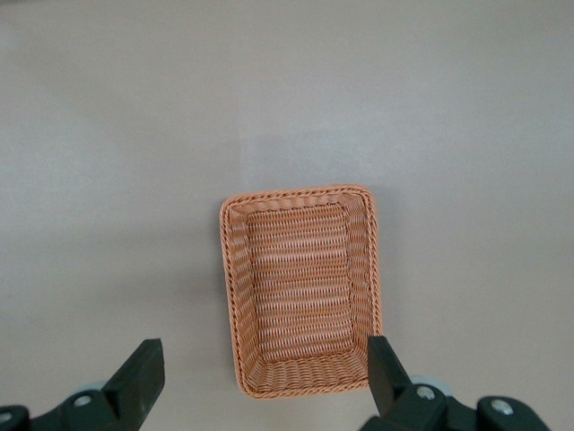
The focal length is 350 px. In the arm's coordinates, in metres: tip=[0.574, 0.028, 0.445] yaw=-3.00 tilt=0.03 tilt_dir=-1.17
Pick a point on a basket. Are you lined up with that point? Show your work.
Basket: at (300, 288)
Spot straight below the gripper: (282, 230)
Offset right in the picture ≈ 0.030 m
Offset up in the picture ≈ -0.102 m
Picture right, in the arm's axes = (cos(yaw), sin(yaw)) = (cos(-3.00), sin(-3.00)) = (-0.990, -0.141)
Picture up, in the arm's axes = (-sin(yaw), cos(yaw)) = (0.141, -0.990)
Move = offset right × picture right + offset up × picture up = 0.030 × (-0.990, -0.141) + (-0.102) × (0.141, -0.990) = (-0.044, 0.097) m
Target = tip + move = (0.574, 0.028) + (-0.044, 0.097) = (0.530, 0.125) m
Distance to move = √((-0.044)² + 0.097²) = 0.107 m
Lined up (within 0.02 m)? 0.107 ≥ 0.02, so no
